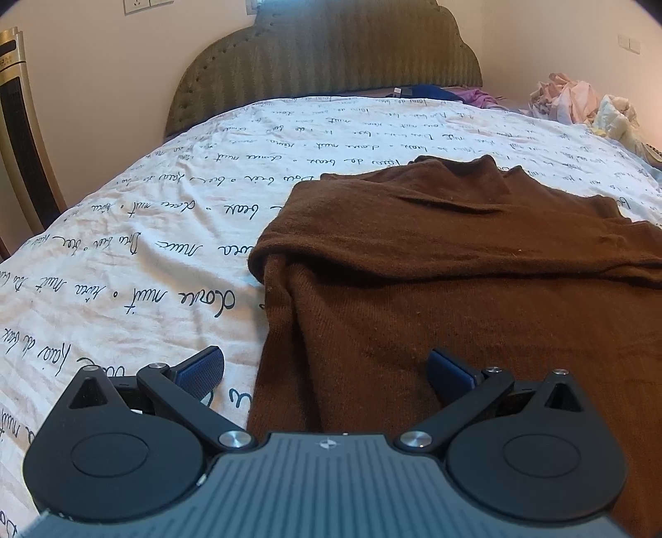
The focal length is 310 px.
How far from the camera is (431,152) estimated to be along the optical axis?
1.276 feet

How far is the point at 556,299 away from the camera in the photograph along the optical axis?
0.533 ft

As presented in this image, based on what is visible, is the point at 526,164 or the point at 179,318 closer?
the point at 179,318

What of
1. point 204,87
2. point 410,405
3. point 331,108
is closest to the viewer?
point 410,405

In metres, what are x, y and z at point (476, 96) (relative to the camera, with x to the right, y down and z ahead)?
(0.573, -0.689, 0.929)

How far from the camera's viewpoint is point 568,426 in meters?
0.053

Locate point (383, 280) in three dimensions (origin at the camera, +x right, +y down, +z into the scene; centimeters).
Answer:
(3.4, 0.2, 18.4)

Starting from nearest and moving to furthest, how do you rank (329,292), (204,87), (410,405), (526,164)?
1. (410,405)
2. (329,292)
3. (526,164)
4. (204,87)

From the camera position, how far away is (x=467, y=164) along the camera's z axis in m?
0.302

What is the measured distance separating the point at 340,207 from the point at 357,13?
1.321 meters

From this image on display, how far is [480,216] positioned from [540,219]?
0.225 ft

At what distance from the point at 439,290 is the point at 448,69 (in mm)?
1935

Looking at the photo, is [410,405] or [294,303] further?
[294,303]

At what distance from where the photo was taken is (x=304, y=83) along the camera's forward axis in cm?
102.7

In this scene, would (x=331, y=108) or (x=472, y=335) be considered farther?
(x=331, y=108)

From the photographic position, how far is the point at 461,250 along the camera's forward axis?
0.195 meters

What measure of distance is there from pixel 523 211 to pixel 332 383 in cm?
24.1

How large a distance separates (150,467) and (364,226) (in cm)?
19.1

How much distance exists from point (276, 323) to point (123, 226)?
0.221 m

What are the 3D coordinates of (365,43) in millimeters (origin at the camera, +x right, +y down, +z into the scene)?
(175, -1037, 1075)

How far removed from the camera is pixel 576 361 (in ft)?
0.409

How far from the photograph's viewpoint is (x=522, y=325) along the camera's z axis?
14.9 centimetres

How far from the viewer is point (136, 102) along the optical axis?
0.725 meters
